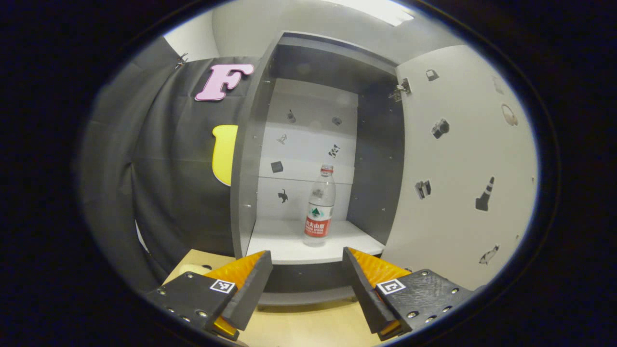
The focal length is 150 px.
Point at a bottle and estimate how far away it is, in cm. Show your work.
Pixel: (322, 196)
Edge pixels: (308, 203), (333, 207)
Size in pixels = sqrt((333 - 308)**2 + (207 - 203)**2) = 25 px
Real size ~ 6.0 cm
Distance from the camera = focal length * real size / size in pixels = 150 * 6.0 / 25 = 36.0 cm
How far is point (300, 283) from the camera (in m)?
0.407
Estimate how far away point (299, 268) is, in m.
0.496
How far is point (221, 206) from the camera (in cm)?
61.4
